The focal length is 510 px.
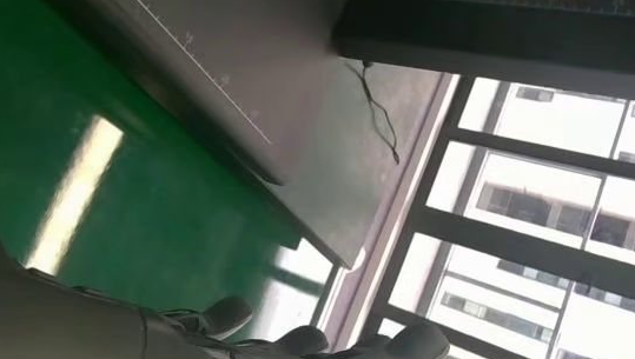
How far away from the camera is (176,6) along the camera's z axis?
1.078 feet

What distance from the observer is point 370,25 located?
50.4cm

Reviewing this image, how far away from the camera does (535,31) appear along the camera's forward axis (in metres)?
0.441

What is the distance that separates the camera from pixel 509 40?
17.56 inches

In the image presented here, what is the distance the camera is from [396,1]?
505mm

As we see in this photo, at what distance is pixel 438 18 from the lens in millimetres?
481

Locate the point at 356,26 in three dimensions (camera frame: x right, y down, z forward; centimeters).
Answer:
(3.8, -15.0, 50.9)

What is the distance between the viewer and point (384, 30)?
496 millimetres

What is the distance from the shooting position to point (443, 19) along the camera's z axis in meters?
0.478

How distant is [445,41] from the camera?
1.534ft
